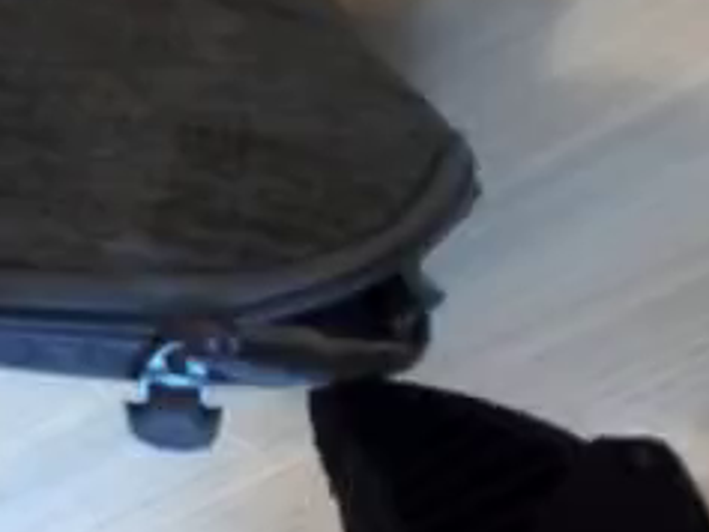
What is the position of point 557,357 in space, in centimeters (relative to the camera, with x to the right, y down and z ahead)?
(4.7, 2.2, 27.6)

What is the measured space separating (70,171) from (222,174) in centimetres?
2.5

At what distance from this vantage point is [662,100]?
253 millimetres

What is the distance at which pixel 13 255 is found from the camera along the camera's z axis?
18.1cm

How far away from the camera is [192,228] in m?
0.169

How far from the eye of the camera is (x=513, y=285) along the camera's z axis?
26.9 centimetres

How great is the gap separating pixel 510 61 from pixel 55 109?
4.17 inches

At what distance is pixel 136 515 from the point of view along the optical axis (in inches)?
11.57

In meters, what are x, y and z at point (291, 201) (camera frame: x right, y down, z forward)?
(-0.011, -0.011, 0.198)

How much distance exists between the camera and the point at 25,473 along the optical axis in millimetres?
289

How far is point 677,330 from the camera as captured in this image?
0.896ft

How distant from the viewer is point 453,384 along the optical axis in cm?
27.8

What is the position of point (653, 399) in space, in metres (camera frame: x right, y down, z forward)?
(0.069, 0.032, 0.280)

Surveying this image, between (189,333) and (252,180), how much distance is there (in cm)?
4.4

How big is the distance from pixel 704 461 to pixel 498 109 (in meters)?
0.104

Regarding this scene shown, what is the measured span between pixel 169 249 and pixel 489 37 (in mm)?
109

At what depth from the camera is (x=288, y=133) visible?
20.6 centimetres
